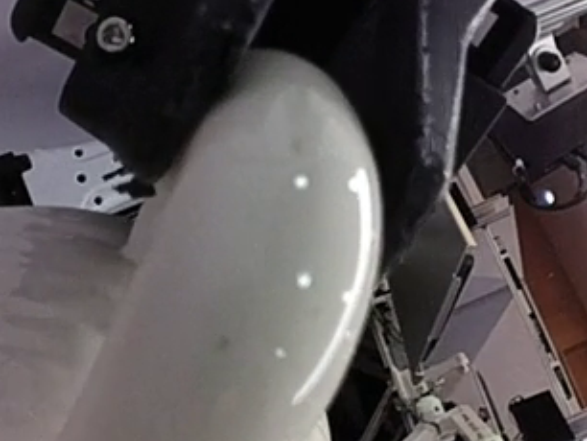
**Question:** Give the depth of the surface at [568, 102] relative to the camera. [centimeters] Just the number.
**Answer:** 67.2

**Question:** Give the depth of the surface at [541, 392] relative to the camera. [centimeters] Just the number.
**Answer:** 325.6

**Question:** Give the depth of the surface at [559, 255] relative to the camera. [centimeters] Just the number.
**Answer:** 492.3

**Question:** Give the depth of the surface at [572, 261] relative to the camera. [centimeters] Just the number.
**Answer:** 485.4

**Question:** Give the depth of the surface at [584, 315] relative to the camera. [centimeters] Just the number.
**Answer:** 466.1

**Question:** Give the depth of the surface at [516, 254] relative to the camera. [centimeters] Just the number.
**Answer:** 379.3

